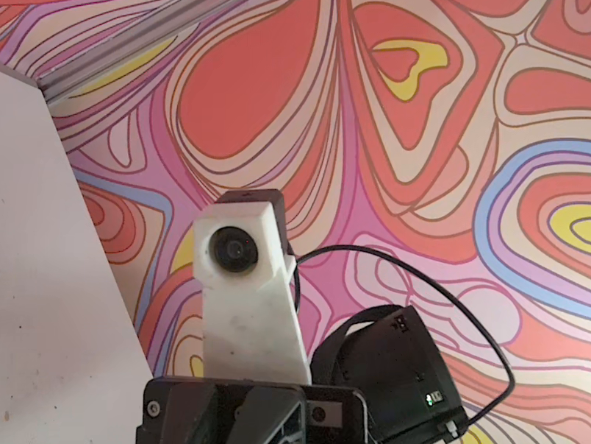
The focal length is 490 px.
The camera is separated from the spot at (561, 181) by 75.2cm.
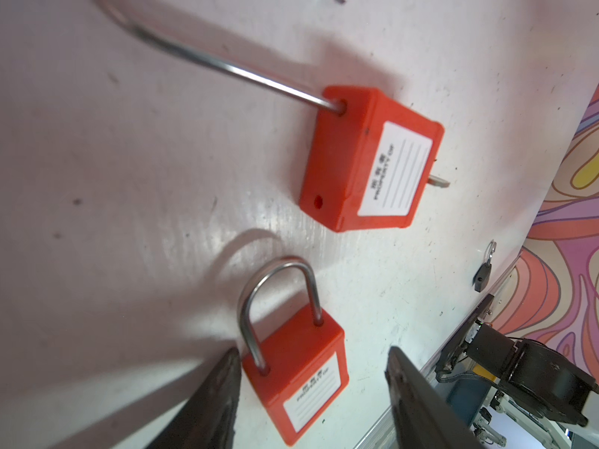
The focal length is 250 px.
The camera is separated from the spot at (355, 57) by 8.0cm.
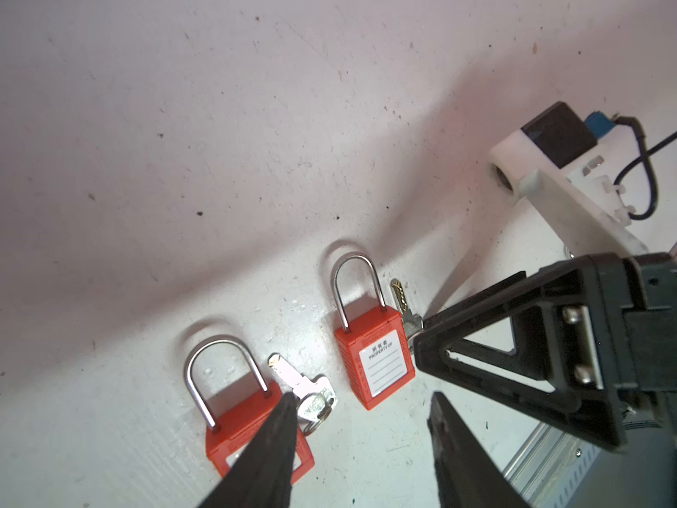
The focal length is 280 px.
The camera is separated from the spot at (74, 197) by 12.4cm.
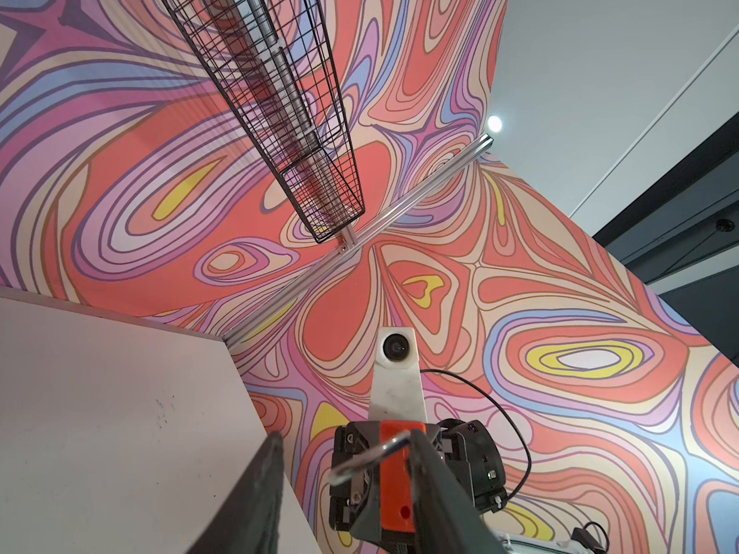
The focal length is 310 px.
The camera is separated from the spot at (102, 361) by 44.0cm.
